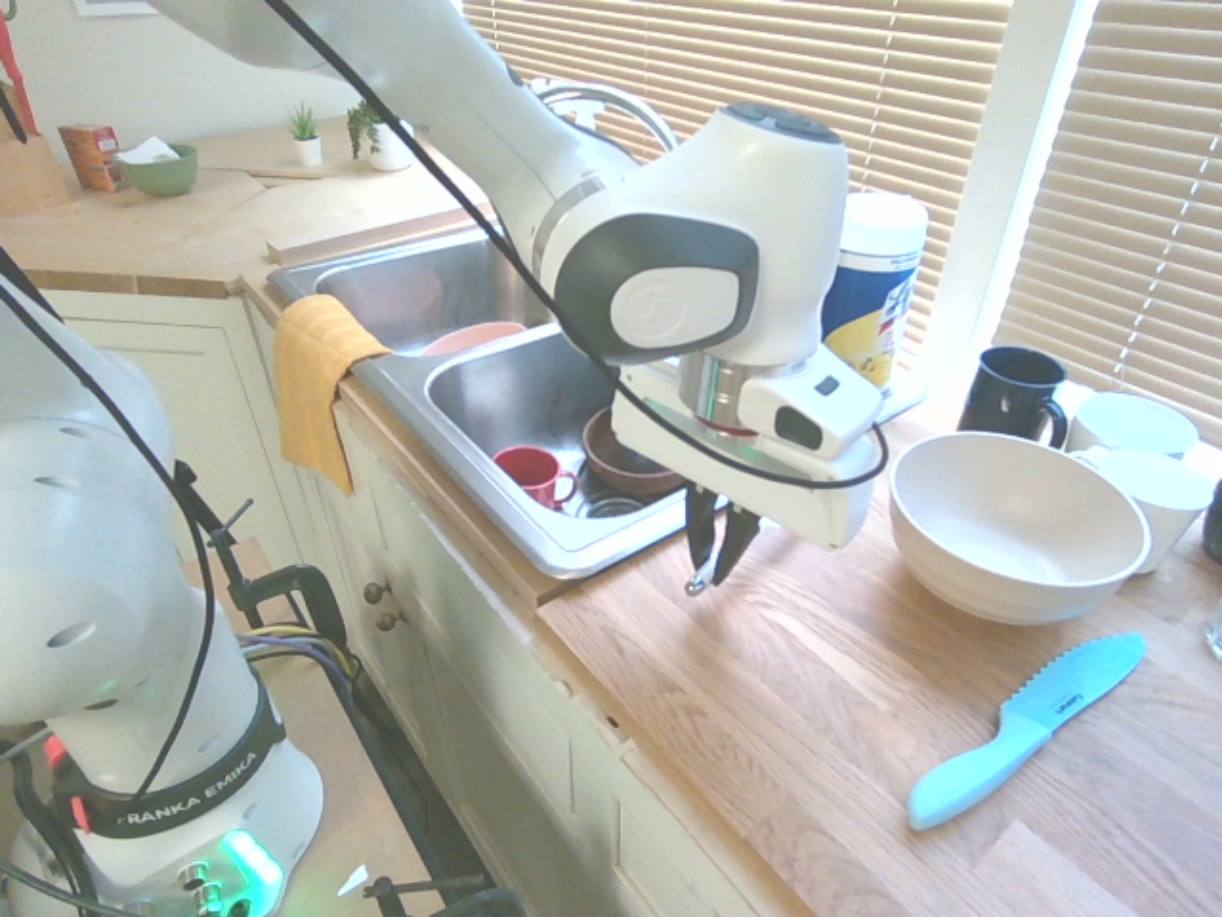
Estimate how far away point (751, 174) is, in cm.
38.0
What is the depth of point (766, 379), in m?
0.45
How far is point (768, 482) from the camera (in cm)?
50.2
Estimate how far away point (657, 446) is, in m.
0.56
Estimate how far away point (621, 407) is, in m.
0.57
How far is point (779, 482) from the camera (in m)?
0.49
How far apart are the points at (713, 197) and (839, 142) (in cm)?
7.5
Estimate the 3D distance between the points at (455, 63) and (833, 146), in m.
0.20
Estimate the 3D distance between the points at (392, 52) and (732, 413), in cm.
26.7
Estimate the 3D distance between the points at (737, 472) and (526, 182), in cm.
23.2
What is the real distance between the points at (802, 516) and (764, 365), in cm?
11.1
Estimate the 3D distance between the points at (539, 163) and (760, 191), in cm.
13.9
